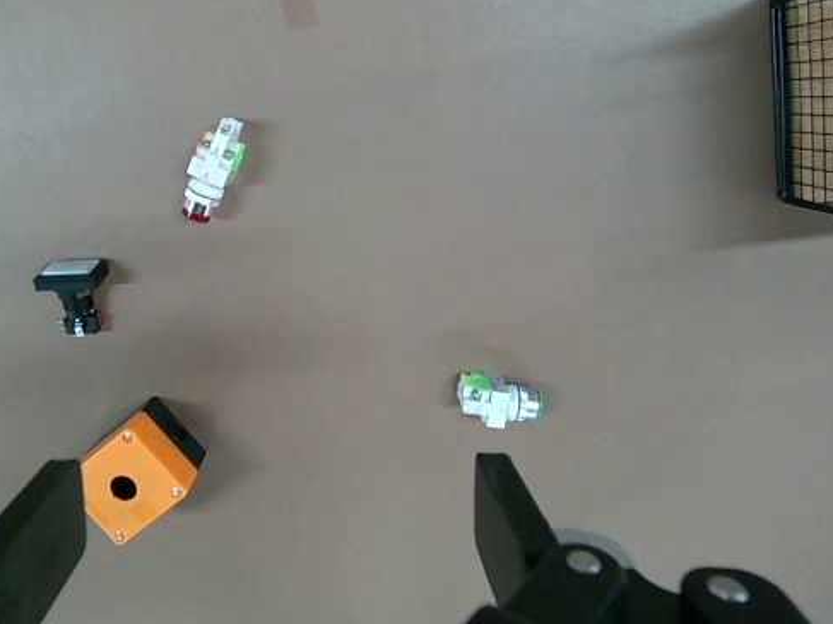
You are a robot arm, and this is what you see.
Of the small black button at (x=76, y=289) and the white-green part without red cap at (x=500, y=399), how many sit further right in the photo than the white-green part without red cap at (x=500, y=399): none or one?
Answer:
none
Ranked by vertical place in the image, with rank 1 nearest the top edge, which of the white-green part without red cap at (x=500, y=399) or the small black button at (x=76, y=289) has the lower-numbered rank?
Answer:
the small black button
